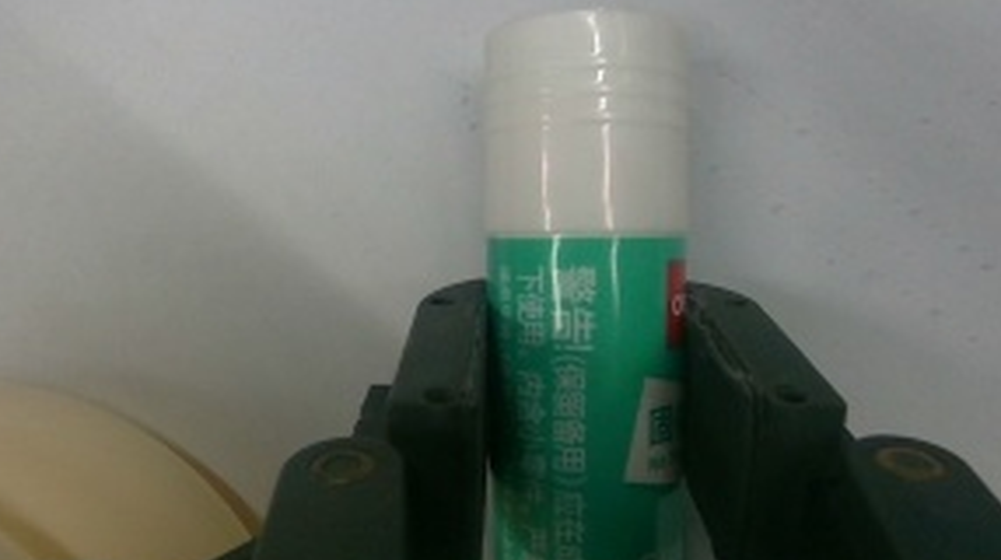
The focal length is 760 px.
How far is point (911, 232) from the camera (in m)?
0.100
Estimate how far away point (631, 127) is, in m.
0.070
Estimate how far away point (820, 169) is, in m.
0.101
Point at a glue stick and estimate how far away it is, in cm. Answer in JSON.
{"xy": [586, 103], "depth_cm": 7.0}
